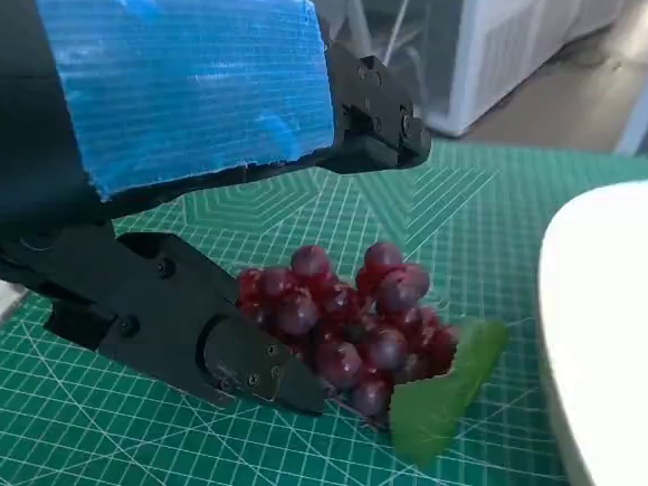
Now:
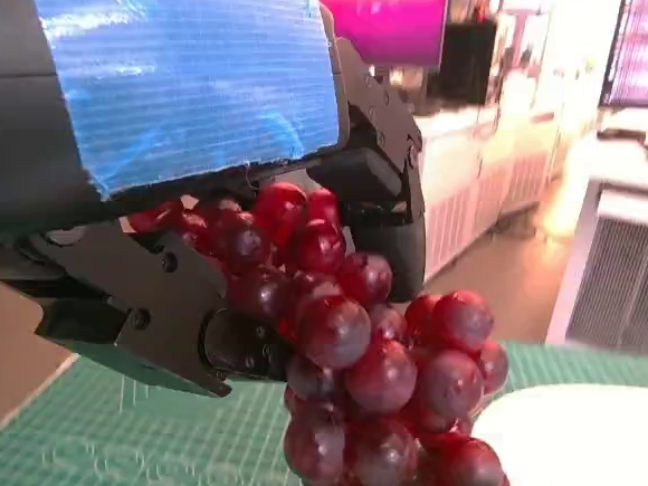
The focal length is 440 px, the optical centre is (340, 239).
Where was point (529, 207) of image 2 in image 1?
[603, 27]
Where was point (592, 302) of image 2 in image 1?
out of view
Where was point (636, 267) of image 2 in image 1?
out of view
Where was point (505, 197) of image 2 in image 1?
[575, 15]
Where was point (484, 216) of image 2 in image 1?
[548, 39]
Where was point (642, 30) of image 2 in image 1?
out of view
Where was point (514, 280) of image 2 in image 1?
[575, 114]
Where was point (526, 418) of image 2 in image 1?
[590, 211]
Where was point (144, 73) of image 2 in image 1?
moved
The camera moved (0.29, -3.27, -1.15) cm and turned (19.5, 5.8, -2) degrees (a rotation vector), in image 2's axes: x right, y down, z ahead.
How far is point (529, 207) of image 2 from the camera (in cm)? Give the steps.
Match in image 1: (603, 27)
Lens distortion: small
Corrected for the turn = (603, 27) rotated by (-19.5, -5.8, 2) degrees = (530, 204)
Shift in y = 204 - 207 = -3 px, too small to triangulate
Estimated depth ≈ 331.3 cm
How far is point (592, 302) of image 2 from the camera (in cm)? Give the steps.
Match in image 1: out of view, so can't triangulate
Estimated depth ≈ 152.7 cm
